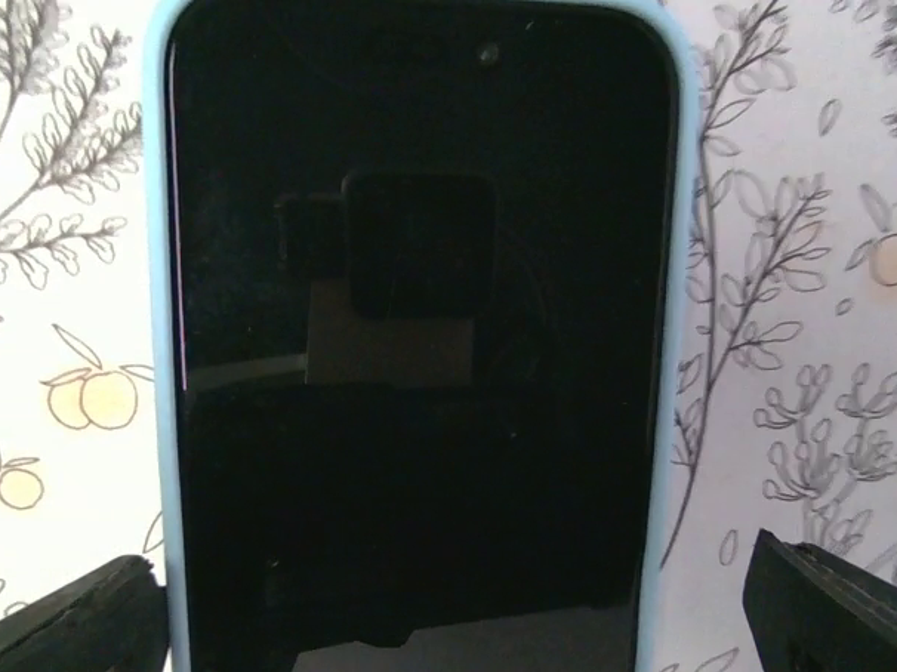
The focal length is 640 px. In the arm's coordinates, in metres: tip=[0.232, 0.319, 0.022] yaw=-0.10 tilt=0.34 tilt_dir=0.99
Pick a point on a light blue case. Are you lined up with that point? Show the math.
Light blue case: at (165, 366)
Where the gripper would land: (461, 557)
Gap right in the picture: about -0.045 m
Gap up in the picture: about 0.034 m
Picture right, in the arm's axes = (cos(yaw), sin(yaw)) = (cos(-0.10), sin(-0.10)) = (0.995, -0.100)
Picture up, in the arm's axes = (-sin(yaw), cos(yaw)) = (0.100, 0.995)
Move = gap right * picture right + gap up * picture up = -0.045 * (0.995, -0.100) + 0.034 * (0.100, 0.995) = (-0.041, 0.038) m
New position = tip + move = (0.232, 0.319) + (-0.041, 0.038) = (0.191, 0.357) m
Length of the move = sqrt((-0.041)^2 + 0.038^2) = 0.056 m
Lined up (within 0.02 m)? 0.056 >= 0.02, so no
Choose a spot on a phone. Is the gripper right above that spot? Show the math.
Phone: at (421, 154)
Where the gripper would land: (461, 557)
Gap right in the picture: about -0.005 m
Gap up in the picture: about 0.064 m
Picture right, in the arm's axes = (cos(yaw), sin(yaw)) = (cos(-0.10), sin(-0.10)) = (0.995, -0.100)
Picture up, in the arm's axes = (-sin(yaw), cos(yaw)) = (0.100, 0.995)
Move = gap right * picture right + gap up * picture up = -0.005 * (0.995, -0.100) + 0.064 * (0.100, 0.995) = (0.001, 0.064) m
New position = tip + move = (0.232, 0.319) + (0.001, 0.064) = (0.233, 0.383) m
Length of the move = sqrt(0.001^2 + 0.064^2) = 0.064 m
Lined up (within 0.02 m)? 0.064 >= 0.02, so no
